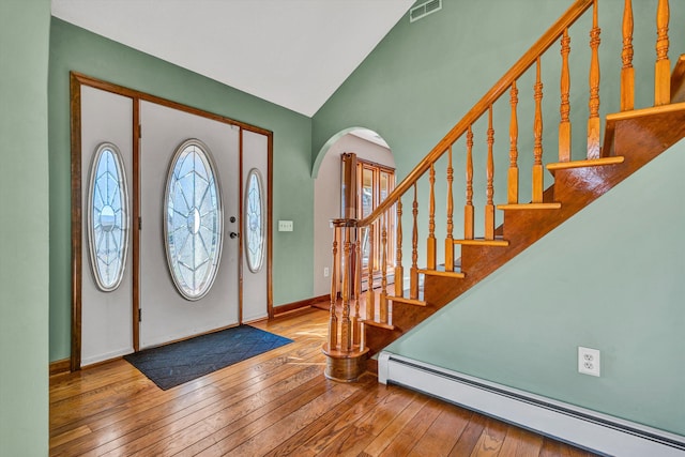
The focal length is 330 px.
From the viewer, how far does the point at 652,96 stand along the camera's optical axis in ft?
7.11

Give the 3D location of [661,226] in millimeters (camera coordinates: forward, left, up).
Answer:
(1521, -1482, 10)

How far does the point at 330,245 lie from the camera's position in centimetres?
456

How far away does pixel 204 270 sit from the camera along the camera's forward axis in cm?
313

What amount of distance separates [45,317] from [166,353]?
1798 mm

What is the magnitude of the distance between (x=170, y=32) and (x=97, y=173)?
1241mm

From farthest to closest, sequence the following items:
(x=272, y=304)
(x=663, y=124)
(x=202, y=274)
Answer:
(x=272, y=304) → (x=202, y=274) → (x=663, y=124)

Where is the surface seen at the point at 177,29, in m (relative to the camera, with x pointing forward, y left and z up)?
(2.59, 1.31, 1.57)

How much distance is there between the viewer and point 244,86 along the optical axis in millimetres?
3307

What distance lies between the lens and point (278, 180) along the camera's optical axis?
3.74 m

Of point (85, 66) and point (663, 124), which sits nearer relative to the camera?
point (663, 124)

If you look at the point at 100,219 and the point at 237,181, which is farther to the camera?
the point at 237,181

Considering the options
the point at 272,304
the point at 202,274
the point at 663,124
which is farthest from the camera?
the point at 272,304

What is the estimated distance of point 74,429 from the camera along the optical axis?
5.68 feet

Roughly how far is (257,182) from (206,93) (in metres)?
0.97

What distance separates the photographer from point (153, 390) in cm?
215

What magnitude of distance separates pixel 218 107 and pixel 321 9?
1303 millimetres

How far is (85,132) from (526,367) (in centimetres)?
332

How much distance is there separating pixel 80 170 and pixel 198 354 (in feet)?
5.42

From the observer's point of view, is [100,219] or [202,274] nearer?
[100,219]

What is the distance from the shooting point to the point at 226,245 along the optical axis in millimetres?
3277

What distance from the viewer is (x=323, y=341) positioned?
3.00m

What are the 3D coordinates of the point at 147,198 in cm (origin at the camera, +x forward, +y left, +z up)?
(274, 163, 25)
